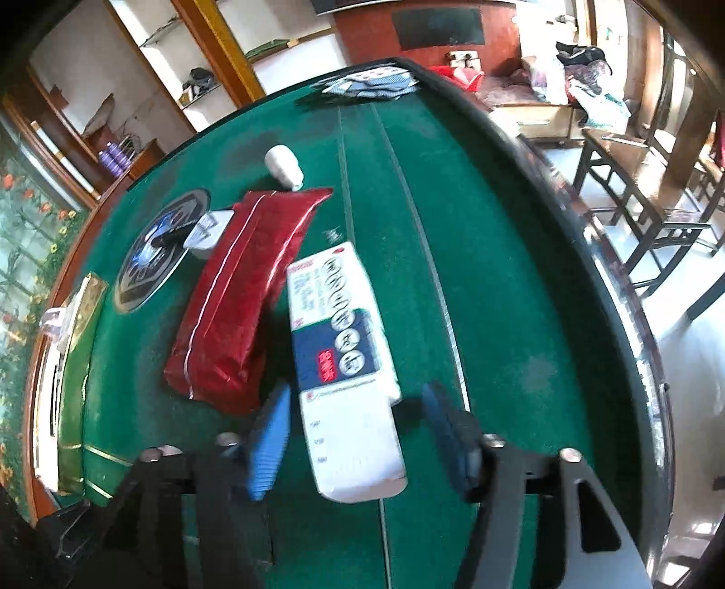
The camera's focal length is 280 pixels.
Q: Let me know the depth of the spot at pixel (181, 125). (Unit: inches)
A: Close to 45.1 in.
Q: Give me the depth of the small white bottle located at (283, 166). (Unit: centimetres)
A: The small white bottle located at (283, 166) sits about 22.1 cm away.
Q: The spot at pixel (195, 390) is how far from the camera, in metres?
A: The camera is 0.150 m from the spot at pixel (195, 390).
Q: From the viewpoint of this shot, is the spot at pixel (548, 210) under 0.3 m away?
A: yes
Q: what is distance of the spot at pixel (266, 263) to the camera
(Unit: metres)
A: 0.162 m, roughly.
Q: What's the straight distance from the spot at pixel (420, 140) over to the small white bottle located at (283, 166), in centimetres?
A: About 12.9 cm apart.
